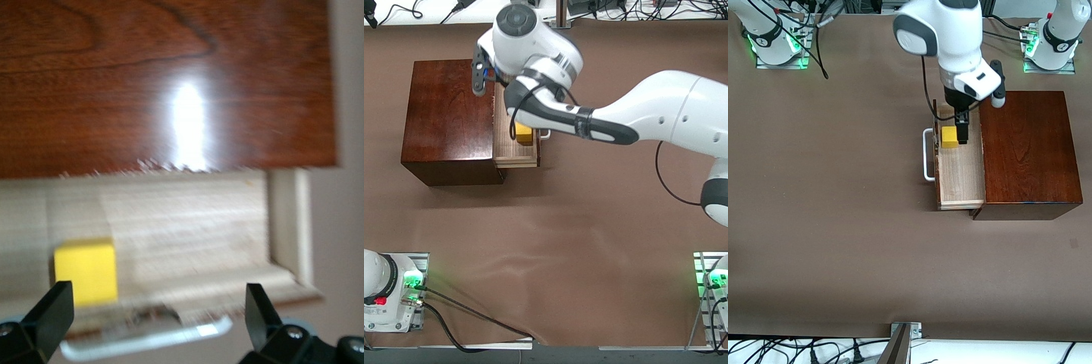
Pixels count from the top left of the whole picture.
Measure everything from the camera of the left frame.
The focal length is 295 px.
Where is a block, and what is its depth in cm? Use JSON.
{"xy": [85, 271], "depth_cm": 26.6}
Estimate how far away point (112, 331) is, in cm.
25.7
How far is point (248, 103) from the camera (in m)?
0.24
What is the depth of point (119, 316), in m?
0.26
